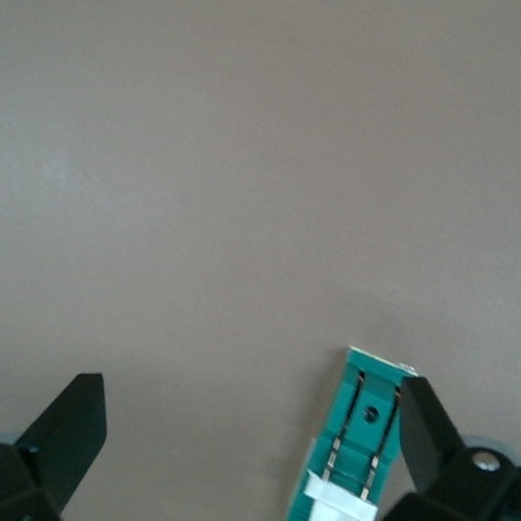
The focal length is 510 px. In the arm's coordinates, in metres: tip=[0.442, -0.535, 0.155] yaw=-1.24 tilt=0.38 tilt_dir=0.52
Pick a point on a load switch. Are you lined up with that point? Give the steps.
Load switch: at (356, 442)
Spot straight below the gripper: (289, 384)
Error right in the image ≈ 0.039 m
Error up in the image ≈ -0.028 m
Image right, in the arm's axes = (cos(yaw), sin(yaw)) = (cos(-1.24), sin(-1.24)) = (0.325, -0.946)
Image up, in the arm's axes = (-sin(yaw), cos(yaw)) = (0.946, 0.325)
Move = error right × image right + error up × image up = 0.039 × (0.325, -0.946) + (-0.028) × (0.946, 0.325) = (-0.014, -0.046) m
New position = tip + move = (0.442, -0.535) + (-0.014, -0.046) = (0.428, -0.581) m
Distance to move = √((-0.014)² + (-0.046)²) = 0.048 m
Lined up (within 0.02 m)? 0.048 ≥ 0.02, so no
